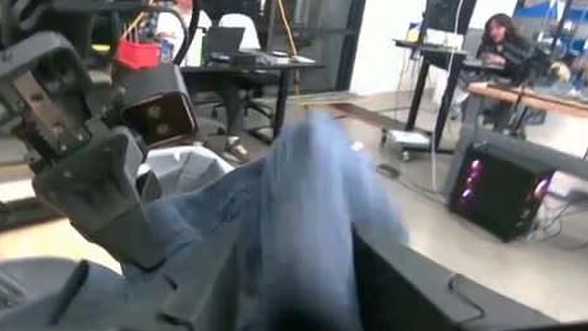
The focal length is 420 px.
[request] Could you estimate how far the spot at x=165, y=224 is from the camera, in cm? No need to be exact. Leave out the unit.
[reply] 22
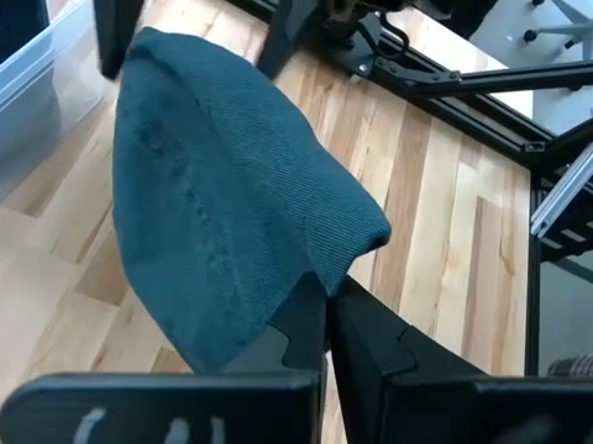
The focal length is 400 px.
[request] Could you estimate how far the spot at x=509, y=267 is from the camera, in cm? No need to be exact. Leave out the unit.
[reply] 53
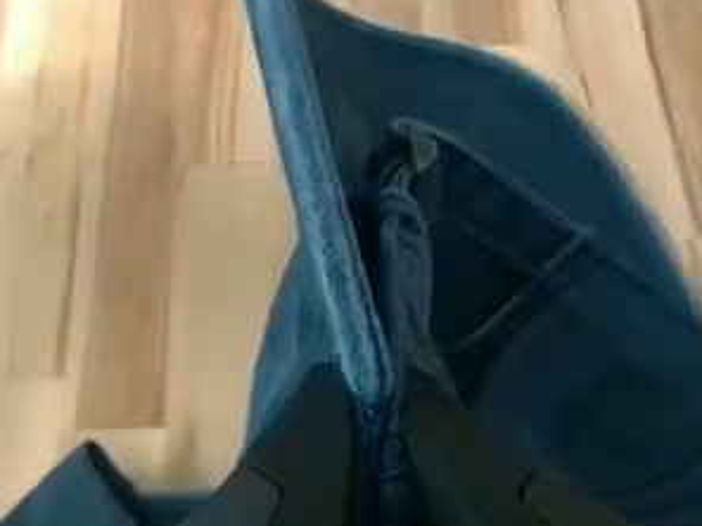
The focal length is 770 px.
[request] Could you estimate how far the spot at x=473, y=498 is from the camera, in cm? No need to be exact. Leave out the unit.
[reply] 7
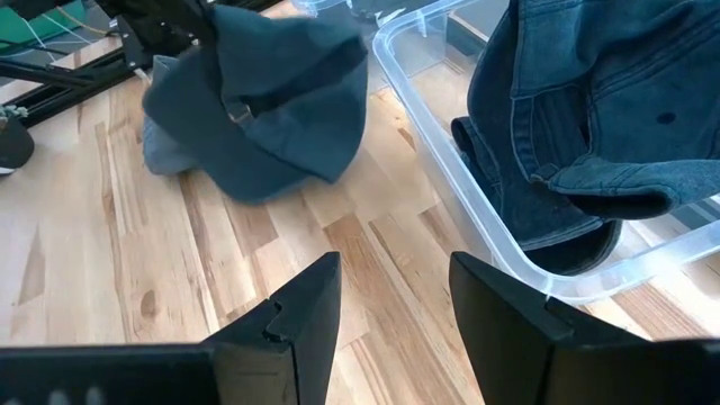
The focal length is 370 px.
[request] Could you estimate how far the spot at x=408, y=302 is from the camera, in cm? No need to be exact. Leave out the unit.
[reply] 33
